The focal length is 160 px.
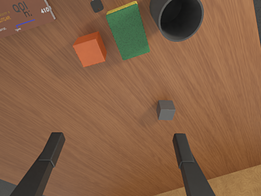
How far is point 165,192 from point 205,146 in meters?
0.458

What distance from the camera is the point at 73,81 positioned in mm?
449

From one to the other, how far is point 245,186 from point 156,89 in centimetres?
69.1

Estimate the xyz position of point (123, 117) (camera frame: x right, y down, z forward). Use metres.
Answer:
(-0.023, 0.064, 0.545)

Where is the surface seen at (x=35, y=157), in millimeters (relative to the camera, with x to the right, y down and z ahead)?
(-398, 251, 680)

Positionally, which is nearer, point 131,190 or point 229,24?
point 229,24

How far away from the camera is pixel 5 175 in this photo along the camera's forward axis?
0.763 metres

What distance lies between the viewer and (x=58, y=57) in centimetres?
40.6

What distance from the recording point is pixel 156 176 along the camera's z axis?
32.18 inches

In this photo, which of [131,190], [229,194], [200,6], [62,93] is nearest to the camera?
[200,6]

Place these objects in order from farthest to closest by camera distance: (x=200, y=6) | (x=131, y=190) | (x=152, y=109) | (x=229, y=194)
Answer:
(x=131, y=190) → (x=229, y=194) → (x=152, y=109) → (x=200, y=6)

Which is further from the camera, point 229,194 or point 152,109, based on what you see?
point 229,194

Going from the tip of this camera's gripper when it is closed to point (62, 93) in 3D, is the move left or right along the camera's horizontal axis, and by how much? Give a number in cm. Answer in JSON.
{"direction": "left", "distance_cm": 19.0}

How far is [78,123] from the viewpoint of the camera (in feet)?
1.826

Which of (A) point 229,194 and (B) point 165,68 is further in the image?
(A) point 229,194

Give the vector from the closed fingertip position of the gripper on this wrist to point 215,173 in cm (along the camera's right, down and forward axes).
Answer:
(43.8, 35.2, 69.0)

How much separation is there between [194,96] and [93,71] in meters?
0.307

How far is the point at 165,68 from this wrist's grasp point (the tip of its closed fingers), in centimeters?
33.9

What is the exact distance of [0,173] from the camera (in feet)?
2.469

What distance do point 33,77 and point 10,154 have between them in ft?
1.388

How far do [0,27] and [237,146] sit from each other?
86.7cm

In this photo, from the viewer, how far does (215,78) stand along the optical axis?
46.0 cm

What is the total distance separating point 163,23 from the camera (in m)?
0.349

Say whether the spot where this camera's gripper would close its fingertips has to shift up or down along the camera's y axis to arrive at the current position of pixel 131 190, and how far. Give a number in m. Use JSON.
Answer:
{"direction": "down", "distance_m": 0.491}

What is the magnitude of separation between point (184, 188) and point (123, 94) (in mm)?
734

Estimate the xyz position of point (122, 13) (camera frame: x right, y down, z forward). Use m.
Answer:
(-0.015, -0.164, 0.315)

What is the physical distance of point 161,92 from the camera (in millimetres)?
484
